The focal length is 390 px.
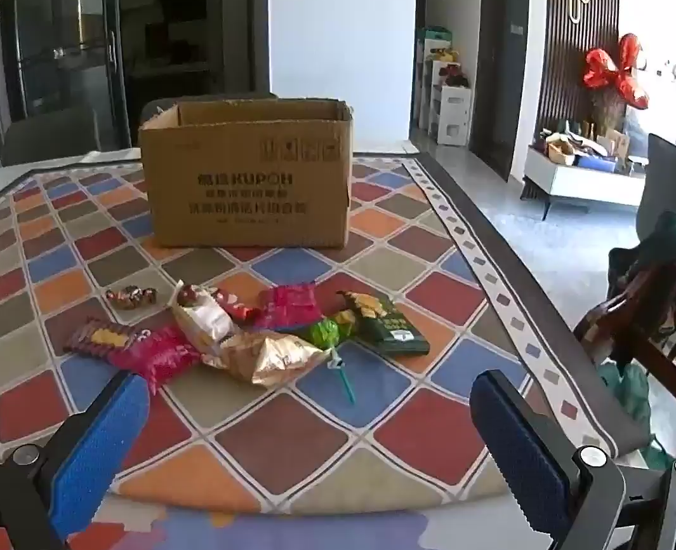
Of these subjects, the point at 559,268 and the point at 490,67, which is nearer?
the point at 559,268

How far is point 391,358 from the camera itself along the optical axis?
31.5cm

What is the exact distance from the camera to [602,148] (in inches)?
81.93

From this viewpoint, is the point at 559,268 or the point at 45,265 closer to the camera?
the point at 45,265

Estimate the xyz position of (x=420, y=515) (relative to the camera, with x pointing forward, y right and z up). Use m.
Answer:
(0.201, 0.052, -0.145)

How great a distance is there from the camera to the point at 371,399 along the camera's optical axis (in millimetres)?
279

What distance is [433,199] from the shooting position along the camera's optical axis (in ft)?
1.934

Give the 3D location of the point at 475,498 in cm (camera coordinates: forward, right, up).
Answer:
(20.5, 8.7, -13.9)

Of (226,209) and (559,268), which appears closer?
(226,209)

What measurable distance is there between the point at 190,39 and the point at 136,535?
368.0 centimetres

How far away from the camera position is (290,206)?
42.0cm

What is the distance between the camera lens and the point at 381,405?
10.74 inches

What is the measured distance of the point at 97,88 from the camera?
147.9 cm

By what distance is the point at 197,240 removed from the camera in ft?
1.440

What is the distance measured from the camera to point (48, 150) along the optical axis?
2.874 ft

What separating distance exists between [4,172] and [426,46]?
4.057 m

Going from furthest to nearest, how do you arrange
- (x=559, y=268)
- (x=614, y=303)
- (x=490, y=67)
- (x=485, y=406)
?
(x=490, y=67), (x=559, y=268), (x=614, y=303), (x=485, y=406)

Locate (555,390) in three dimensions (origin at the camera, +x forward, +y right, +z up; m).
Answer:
(0.277, 0.180, -0.096)

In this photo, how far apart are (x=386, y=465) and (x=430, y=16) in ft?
16.689

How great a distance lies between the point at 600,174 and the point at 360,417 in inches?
101.94

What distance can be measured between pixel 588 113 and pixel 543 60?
0.523 m

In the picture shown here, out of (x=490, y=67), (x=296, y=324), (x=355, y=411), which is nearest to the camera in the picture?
(x=355, y=411)

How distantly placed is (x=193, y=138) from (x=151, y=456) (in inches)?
11.89
